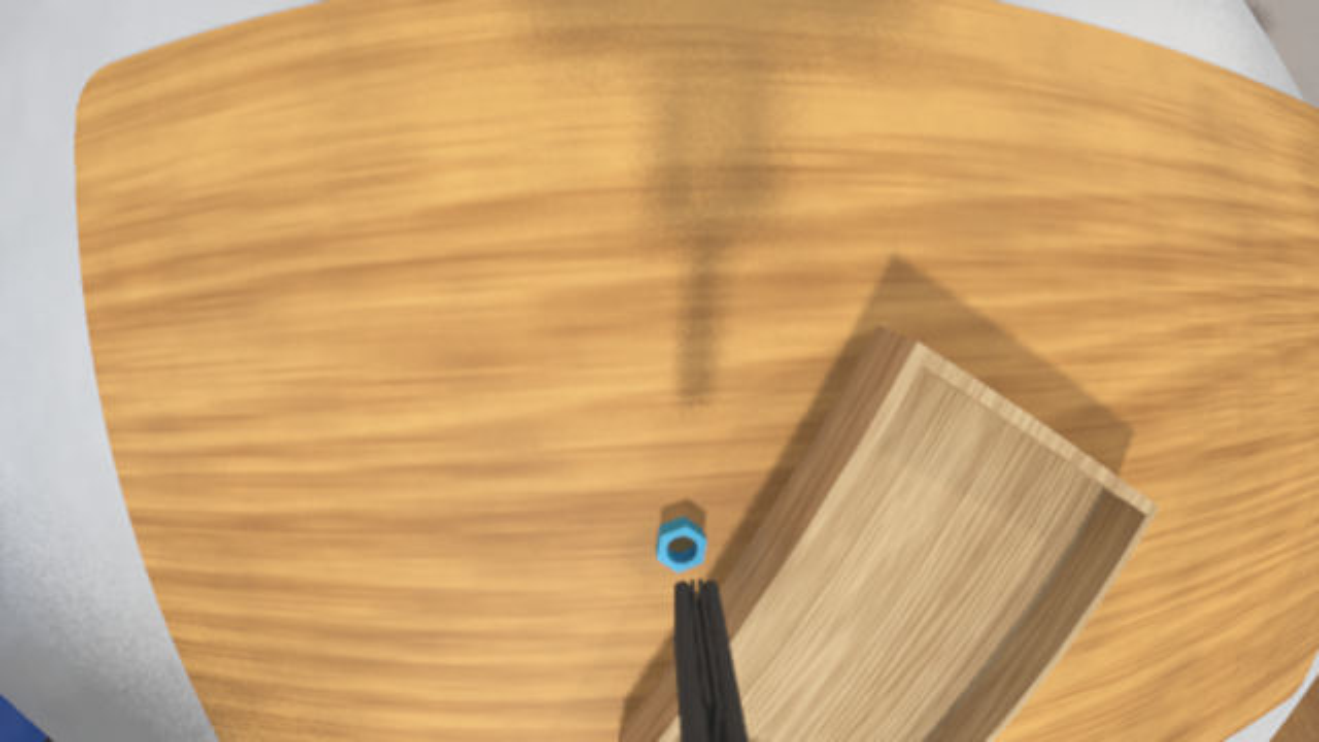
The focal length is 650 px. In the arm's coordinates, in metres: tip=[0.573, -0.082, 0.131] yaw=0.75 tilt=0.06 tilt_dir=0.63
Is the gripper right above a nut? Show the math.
Nut: pixel (685, 557)
Where the gripper would land: (672, 513)
Error right in the picture ~ 0.004 m
Error up in the picture ~ -0.012 m
Picture right, in the arm's axes = (cos(yaw), sin(yaw)) = (cos(0.75), sin(0.75)) = (0.732, 0.682)
Picture up, in the arm's axes = (-sin(yaw), cos(yaw)) = (-0.682, 0.732)
Move = error right * picture right + error up * picture up = 0.004 * (0.732, 0.682) + (-0.012) * (-0.682, 0.732) = (0.011, -0.006) m
Target = tip + move = (0.573, -0.082) + (0.011, -0.006) = (0.584, -0.088) m
Distance to move = sqrt(0.011**2 + (-0.006)**2) = 0.013 m
Lined up (within 0.02 m)? 0.013 < 0.02, so yes
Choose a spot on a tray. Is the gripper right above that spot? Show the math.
Tray: pixel (916, 565)
Where the gripper would land: (672, 513)
Error right in the picture ~ 0.076 m
Error up in the picture ~ -0.022 m
Picture right, in the arm's axes = (cos(yaw), sin(yaw)) = (cos(0.75), sin(0.75)) = (0.732, 0.682)
Picture up, in the arm's axes = (-sin(yaw), cos(yaw)) = (-0.682, 0.732)
Move = error right * picture right + error up * picture up = 0.076 * (0.732, 0.682) + (-0.022) * (-0.682, 0.732) = (0.071, 0.036) m
Target = tip + move = (0.573, -0.082) + (0.071, 0.036) = (0.644, -0.046) m
Distance to move = sqrt(0.071**2 + 0.036**2) = 0.080 m
Lined up (within 0.02 m)? 0.080 >= 0.02, so no
